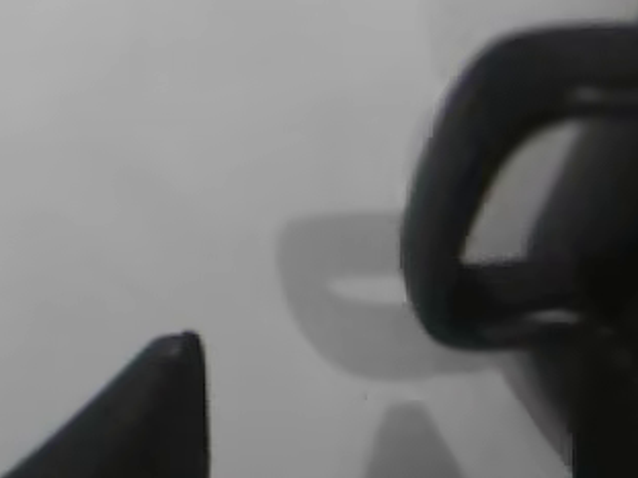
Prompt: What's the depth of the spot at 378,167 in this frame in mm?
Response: 202 millimetres.

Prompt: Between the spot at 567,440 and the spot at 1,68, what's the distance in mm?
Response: 133 millimetres.

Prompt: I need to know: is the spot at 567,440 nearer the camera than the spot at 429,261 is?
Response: No.

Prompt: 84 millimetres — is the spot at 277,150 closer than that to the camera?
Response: No.

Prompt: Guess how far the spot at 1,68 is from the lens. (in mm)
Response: 209 millimetres.

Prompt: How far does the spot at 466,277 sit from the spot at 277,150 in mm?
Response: 66 millimetres.

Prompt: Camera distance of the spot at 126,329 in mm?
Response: 169 millimetres.

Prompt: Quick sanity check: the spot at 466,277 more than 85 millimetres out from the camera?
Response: Yes.

